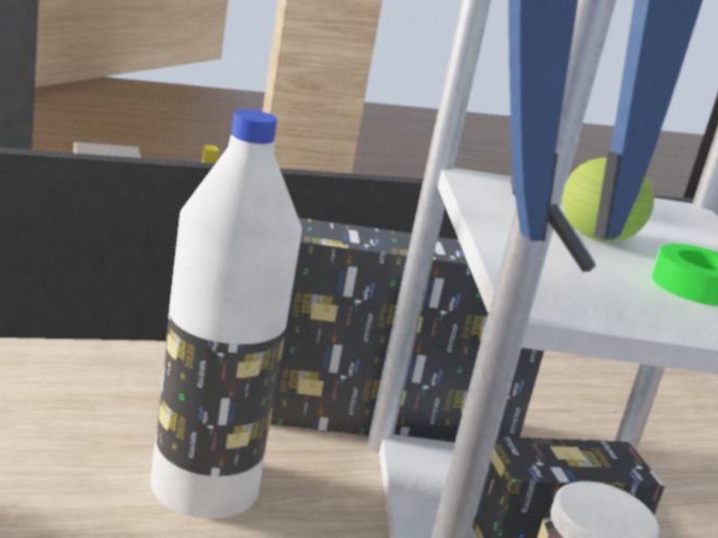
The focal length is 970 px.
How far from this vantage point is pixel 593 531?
0.619m

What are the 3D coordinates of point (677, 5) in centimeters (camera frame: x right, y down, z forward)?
(11.6, -9.6, 35.9)

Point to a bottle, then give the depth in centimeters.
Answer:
(225, 328), 68.1 centimeters

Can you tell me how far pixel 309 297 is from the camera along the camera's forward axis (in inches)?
32.86

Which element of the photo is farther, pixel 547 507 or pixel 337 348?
pixel 337 348

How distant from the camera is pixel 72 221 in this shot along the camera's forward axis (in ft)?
3.677

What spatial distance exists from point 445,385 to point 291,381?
0.458 ft

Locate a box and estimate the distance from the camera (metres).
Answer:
(547, 470), 0.728 metres

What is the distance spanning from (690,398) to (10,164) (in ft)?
2.638

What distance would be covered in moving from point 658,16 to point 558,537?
1.263 ft

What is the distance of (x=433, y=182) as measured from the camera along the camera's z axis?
776mm

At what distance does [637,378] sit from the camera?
0.866 meters

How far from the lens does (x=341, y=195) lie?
120.9cm

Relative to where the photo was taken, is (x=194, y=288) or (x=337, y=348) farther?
(x=337, y=348)

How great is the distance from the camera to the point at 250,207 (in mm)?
659

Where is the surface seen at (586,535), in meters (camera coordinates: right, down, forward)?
(0.143, 0.168, 0.616)

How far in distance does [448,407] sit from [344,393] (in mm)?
97

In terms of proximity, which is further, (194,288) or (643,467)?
(643,467)

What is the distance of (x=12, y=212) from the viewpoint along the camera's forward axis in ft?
3.595
